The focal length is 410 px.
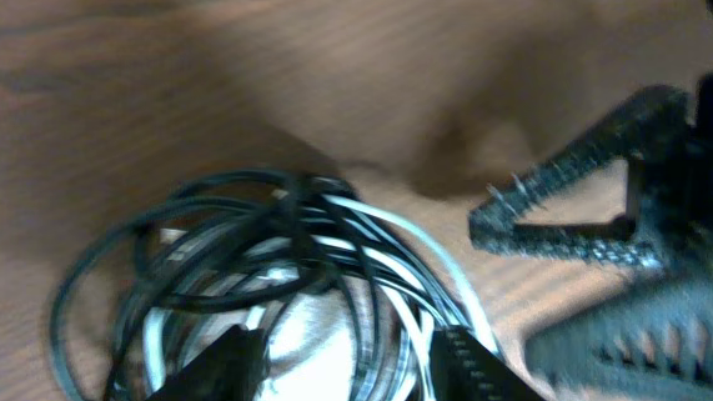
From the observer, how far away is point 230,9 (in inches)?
6.32

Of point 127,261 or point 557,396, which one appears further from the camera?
point 557,396

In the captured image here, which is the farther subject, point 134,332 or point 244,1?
point 244,1

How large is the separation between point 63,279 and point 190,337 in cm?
5.0

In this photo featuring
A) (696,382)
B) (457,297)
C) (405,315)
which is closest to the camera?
(696,382)

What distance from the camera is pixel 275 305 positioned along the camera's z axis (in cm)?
16.2

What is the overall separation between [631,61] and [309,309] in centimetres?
20.6

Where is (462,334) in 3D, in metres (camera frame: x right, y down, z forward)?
(0.023, 0.029, 0.087)

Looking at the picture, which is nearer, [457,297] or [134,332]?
[134,332]

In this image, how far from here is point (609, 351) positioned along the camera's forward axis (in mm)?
92

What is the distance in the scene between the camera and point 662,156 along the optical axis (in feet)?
0.432

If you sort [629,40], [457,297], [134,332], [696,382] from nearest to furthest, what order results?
[696,382] < [134,332] < [457,297] < [629,40]

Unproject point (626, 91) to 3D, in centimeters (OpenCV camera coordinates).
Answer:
(14.0, -5.6, 21.2)

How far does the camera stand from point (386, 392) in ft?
0.548

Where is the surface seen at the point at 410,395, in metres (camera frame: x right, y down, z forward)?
(0.023, 0.082, 0.170)

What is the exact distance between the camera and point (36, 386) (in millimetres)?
141

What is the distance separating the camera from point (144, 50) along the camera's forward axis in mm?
152

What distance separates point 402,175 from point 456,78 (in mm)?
52

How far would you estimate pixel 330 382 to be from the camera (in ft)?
0.552

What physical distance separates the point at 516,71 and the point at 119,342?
20.4 centimetres

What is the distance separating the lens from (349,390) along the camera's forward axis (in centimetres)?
16.9

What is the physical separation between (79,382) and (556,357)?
0.159 m

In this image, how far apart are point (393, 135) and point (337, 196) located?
4.1 cm
